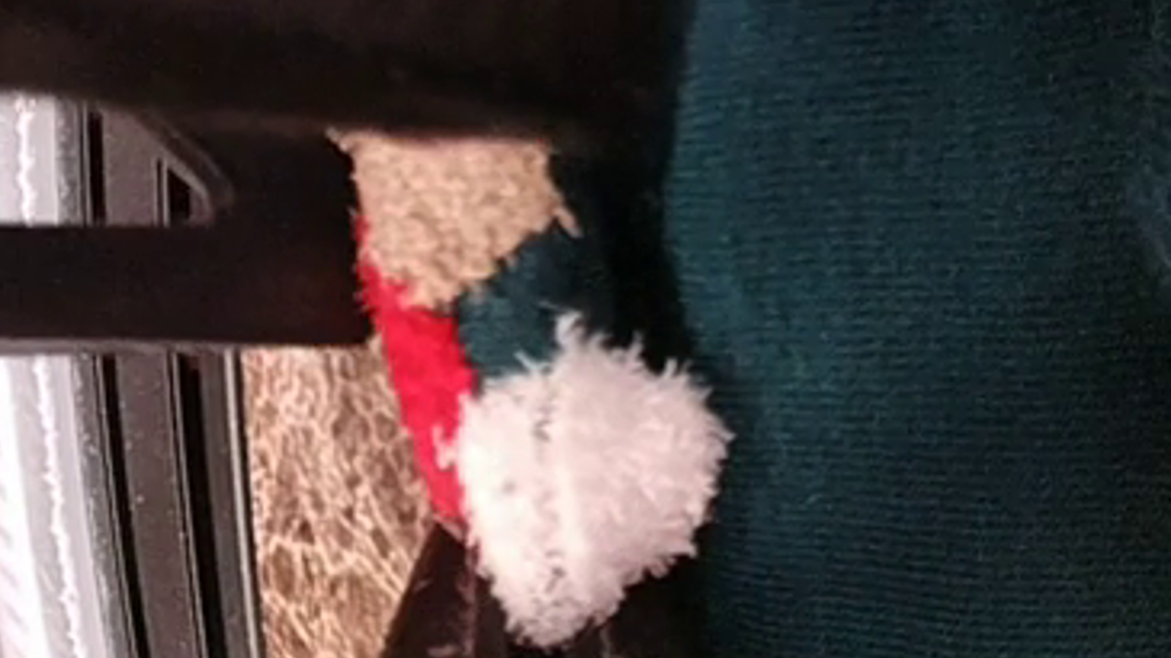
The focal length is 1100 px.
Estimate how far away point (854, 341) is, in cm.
6.8
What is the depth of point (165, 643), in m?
0.167
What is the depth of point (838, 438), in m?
0.069
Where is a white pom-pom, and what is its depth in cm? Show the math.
Location: (585, 454)
Edges: (477, 550), (697, 383)
Span in the image = √((697 − 477)² + (550 − 383)²) = 276 px
Real span ≈ 1.9 cm
Distance = focal length × real span / span in the image = 1100 × 1.9 / 276 = 7.6 cm
